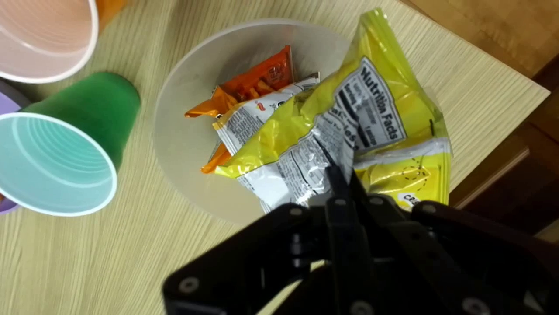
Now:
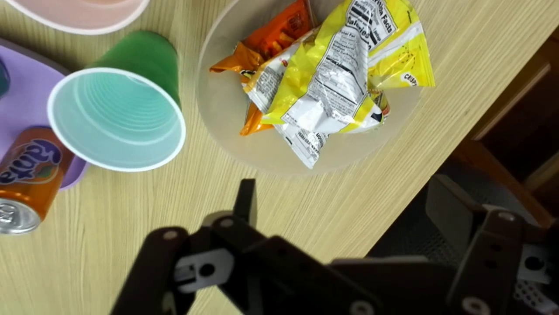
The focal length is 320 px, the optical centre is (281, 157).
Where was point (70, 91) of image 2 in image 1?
[8, 127]
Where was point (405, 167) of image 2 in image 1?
hidden
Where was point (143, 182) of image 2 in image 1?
[91, 216]
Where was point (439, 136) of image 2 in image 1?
hidden
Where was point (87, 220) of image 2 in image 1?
[26, 245]
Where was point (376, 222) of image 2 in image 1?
hidden
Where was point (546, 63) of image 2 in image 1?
[526, 148]
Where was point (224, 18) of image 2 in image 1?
[177, 80]
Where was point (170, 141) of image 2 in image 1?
[101, 190]
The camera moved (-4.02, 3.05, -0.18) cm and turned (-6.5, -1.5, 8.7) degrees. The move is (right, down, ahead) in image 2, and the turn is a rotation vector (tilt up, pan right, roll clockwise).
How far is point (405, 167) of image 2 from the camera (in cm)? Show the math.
Same point in image 1: hidden, so can't triangulate
Estimated depth ≈ 46.9 cm
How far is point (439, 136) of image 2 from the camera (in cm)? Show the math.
Same point in image 1: hidden, so can't triangulate
Estimated depth ≈ 43.8 cm
